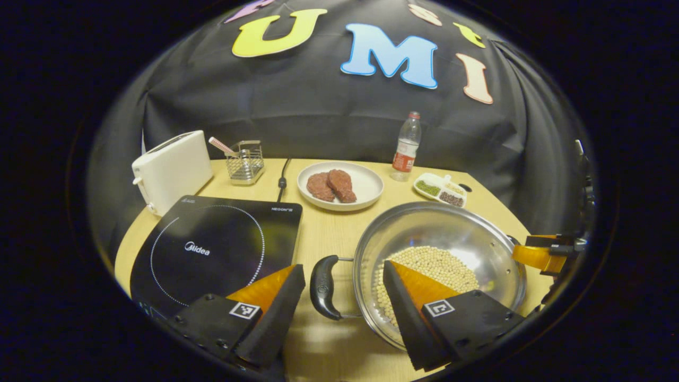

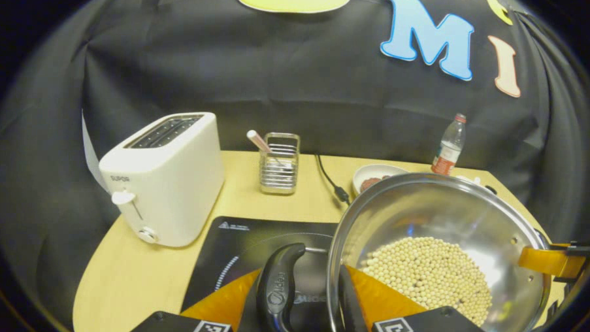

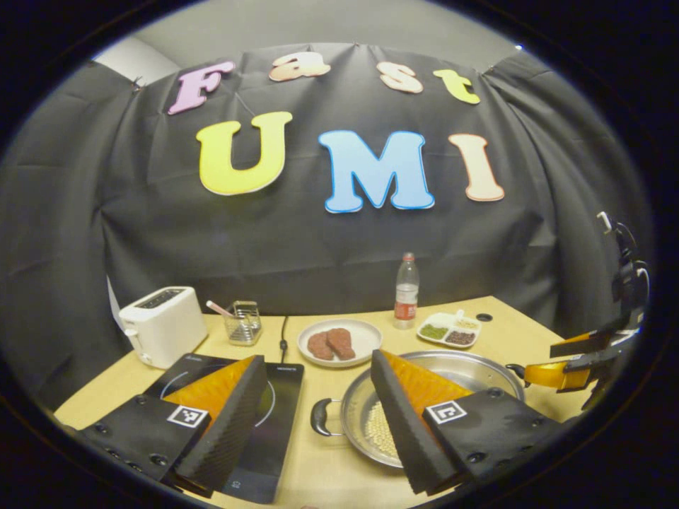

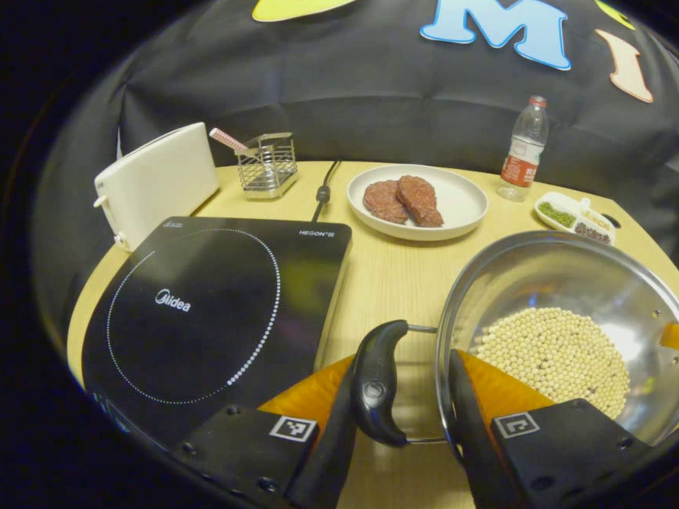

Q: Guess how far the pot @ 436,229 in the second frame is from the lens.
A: 214 millimetres
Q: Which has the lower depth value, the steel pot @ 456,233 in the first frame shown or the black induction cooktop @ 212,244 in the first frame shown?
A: The black induction cooktop
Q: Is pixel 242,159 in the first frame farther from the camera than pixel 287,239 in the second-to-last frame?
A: No
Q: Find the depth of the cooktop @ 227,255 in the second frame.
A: 220 millimetres
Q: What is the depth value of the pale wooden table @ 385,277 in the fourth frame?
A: 262 millimetres
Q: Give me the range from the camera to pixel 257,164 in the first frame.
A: 443 millimetres
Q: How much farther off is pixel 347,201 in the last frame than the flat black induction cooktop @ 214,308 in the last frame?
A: 213 millimetres
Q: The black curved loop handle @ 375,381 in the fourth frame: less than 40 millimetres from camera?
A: No
